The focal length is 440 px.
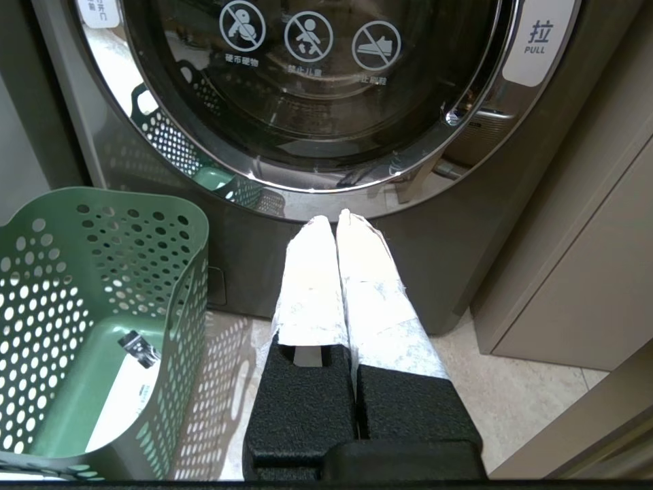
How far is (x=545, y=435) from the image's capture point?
1.434ft

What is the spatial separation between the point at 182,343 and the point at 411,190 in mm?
371

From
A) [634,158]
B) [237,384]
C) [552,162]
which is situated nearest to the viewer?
[634,158]

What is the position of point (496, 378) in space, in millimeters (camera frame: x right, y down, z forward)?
(329, 257, 874)

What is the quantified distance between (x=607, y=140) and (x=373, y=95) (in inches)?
12.11

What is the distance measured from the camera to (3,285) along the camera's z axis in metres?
0.580

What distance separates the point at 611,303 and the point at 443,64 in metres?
0.517

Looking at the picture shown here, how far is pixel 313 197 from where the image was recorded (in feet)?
2.008

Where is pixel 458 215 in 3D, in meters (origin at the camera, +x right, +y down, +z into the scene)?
(0.195, -0.044, 0.668)

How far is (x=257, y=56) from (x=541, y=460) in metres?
0.517

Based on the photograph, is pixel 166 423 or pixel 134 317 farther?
pixel 134 317

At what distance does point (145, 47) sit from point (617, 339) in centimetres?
90.2

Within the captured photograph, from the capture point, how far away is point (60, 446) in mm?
667

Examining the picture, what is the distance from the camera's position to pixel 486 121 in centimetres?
53.0

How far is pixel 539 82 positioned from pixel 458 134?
99 mm

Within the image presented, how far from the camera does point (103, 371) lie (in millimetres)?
766

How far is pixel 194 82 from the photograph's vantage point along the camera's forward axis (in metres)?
0.535

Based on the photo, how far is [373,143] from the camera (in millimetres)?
580

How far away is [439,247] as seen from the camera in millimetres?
719

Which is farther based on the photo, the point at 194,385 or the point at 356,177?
the point at 194,385

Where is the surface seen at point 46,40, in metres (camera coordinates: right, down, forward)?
(-0.357, -0.261, 0.539)

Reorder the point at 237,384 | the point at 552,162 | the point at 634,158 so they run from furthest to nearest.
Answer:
the point at 237,384
the point at 552,162
the point at 634,158
